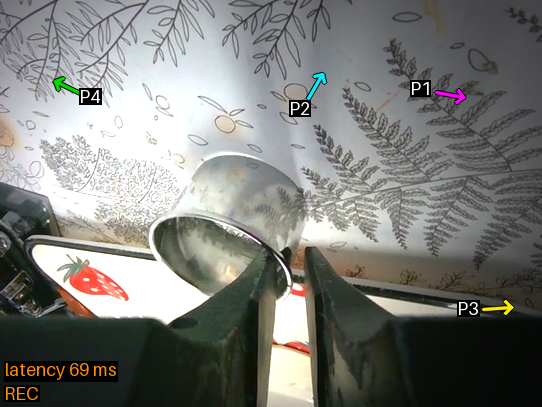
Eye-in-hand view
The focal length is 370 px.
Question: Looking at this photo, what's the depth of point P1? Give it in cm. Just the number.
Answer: 10

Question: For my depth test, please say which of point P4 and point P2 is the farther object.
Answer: point P4

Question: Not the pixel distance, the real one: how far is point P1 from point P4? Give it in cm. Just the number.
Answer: 16

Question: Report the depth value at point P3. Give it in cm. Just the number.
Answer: 14

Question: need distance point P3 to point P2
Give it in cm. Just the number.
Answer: 12

